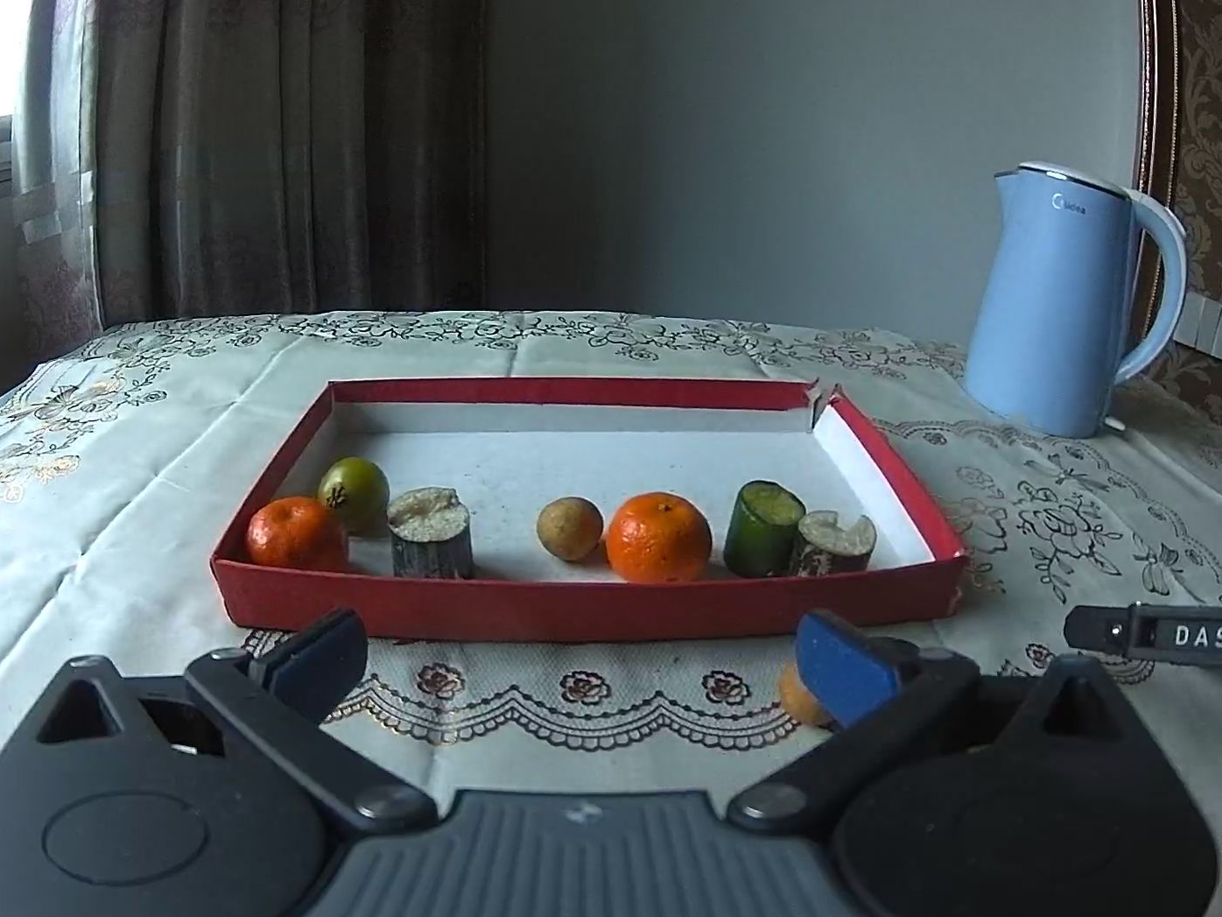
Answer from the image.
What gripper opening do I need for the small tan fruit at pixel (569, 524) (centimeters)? approx. 3 cm
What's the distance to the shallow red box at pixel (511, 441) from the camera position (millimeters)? approx. 386 mm
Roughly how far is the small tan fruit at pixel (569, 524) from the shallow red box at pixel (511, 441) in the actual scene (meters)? approx. 0.12 m
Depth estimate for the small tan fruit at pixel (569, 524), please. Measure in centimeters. approx. 28 cm
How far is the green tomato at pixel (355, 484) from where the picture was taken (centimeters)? approx. 28 cm
